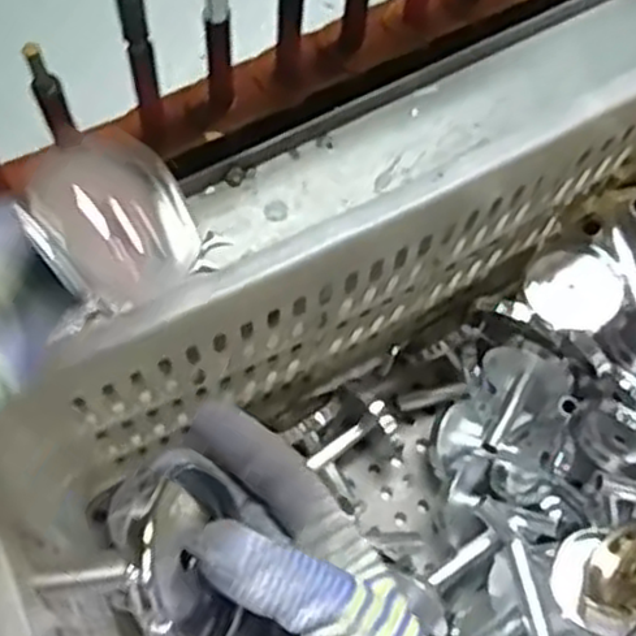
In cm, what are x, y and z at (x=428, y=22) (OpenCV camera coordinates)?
(7.6, -20.3, 61.4)

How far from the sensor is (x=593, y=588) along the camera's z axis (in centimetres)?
55.7

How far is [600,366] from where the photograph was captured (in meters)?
0.63

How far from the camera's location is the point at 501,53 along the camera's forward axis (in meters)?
0.65

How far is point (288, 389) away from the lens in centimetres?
68.4

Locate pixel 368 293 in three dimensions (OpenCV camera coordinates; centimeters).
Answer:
(3.0, -1.5, 54.8)

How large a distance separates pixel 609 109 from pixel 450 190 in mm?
101

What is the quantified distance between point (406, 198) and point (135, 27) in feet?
0.57

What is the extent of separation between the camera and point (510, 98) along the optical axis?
0.63 meters

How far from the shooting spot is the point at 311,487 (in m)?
0.37

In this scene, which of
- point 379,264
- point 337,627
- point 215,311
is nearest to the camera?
point 337,627

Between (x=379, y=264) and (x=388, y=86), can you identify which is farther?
(x=388, y=86)

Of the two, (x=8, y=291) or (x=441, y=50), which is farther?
(x=441, y=50)

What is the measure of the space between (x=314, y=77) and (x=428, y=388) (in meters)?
0.26

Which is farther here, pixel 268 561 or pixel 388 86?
pixel 388 86

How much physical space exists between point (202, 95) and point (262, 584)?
35.9 centimetres

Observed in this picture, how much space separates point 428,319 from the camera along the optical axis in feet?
2.36

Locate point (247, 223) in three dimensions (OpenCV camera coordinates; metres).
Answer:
(-0.046, -0.062, 0.586)

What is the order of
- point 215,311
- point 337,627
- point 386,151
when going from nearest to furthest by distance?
point 337,627, point 215,311, point 386,151

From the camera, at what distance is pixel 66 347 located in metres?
0.43

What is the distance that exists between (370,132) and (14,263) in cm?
33.8

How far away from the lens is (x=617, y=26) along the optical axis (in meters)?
0.66
